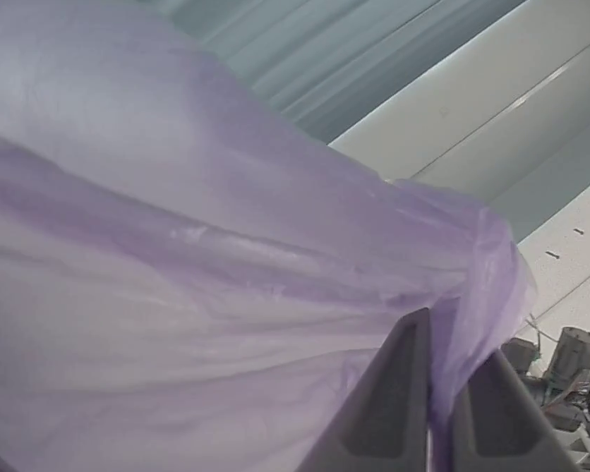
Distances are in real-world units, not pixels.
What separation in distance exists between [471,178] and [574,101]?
0.96 m

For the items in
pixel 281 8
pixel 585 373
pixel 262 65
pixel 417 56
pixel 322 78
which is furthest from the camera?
pixel 417 56

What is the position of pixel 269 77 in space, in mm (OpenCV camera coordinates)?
(-110, -541, 1240)

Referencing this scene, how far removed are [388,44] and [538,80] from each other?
1386 millimetres

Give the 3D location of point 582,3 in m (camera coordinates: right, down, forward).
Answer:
(1.979, -1.594, 1.667)

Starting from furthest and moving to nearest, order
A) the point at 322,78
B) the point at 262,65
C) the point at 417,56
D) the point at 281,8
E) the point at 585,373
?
the point at 417,56 > the point at 322,78 > the point at 262,65 > the point at 281,8 > the point at 585,373

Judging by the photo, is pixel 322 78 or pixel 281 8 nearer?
pixel 281 8

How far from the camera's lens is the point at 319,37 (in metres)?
1.12

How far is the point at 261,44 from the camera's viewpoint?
101.0 cm

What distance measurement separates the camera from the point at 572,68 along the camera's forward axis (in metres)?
1.86

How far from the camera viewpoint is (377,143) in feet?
8.12

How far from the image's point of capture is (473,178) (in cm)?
233.5

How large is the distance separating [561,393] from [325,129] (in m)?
2.02

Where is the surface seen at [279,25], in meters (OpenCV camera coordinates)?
(-0.075, -0.586, 0.955)

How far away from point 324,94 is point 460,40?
1.08 metres

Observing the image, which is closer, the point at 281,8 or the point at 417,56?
the point at 281,8

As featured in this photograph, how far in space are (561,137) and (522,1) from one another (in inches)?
40.83

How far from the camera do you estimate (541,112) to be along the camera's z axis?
2.03 metres

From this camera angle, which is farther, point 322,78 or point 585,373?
point 322,78

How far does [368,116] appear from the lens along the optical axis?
2.44 metres

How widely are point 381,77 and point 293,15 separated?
40.31 inches

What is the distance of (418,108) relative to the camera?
2.31 metres

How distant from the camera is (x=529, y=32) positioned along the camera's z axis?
188.4cm
